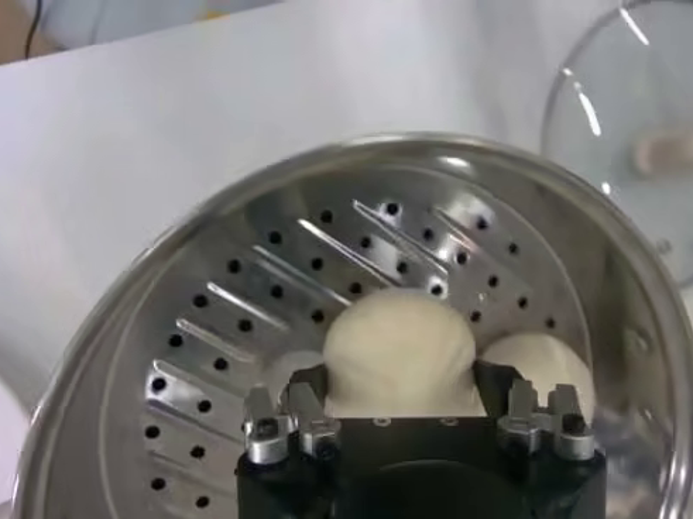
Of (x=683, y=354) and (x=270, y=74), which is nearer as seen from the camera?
(x=683, y=354)

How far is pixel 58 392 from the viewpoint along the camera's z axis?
6.86 inches

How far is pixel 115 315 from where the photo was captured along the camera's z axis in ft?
0.541

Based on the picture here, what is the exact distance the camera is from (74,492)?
0.204m

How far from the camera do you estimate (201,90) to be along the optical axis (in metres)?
0.361

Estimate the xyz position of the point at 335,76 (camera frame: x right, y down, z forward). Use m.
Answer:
(-0.008, -0.147, 0.379)

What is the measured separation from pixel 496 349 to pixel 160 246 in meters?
0.192

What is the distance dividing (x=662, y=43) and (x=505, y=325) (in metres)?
0.368

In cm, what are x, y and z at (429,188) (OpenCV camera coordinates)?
(4.6, -3.8, 25.1)

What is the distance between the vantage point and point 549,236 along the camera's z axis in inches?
10.16

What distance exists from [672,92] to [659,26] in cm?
6.5

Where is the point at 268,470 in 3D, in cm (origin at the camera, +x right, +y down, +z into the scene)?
(-2.3, 6.4, 14.1)

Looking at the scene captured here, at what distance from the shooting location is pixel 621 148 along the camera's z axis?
43.5cm

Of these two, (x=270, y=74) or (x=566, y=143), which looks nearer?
(x=270, y=74)

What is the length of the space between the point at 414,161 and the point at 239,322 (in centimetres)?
12.2

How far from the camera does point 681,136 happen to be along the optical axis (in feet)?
1.463

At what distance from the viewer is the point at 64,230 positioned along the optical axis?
35.3cm

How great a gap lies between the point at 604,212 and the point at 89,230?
1.121 ft

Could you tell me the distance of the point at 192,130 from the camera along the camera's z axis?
363 mm

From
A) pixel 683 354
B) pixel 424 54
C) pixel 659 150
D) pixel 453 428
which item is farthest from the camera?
pixel 659 150

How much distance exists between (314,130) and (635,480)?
324 millimetres

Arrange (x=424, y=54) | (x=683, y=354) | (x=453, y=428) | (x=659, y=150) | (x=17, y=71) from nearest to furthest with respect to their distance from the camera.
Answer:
(x=453, y=428) → (x=683, y=354) → (x=17, y=71) → (x=424, y=54) → (x=659, y=150)

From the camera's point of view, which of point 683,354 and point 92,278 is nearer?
point 683,354
